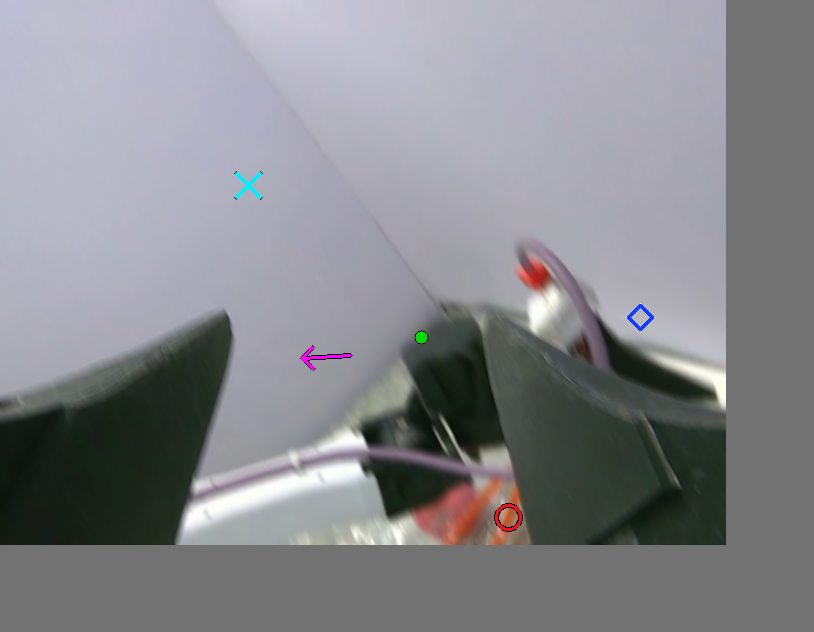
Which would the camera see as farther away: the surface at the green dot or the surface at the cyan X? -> the surface at the cyan X
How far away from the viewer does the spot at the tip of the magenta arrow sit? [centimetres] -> 82.0 cm
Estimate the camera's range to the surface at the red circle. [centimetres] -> 47.1 cm
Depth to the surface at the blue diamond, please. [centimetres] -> 52.8 cm
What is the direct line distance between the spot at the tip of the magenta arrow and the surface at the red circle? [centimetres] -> 45.5 cm
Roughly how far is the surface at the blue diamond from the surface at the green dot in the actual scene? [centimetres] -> 31.6 cm
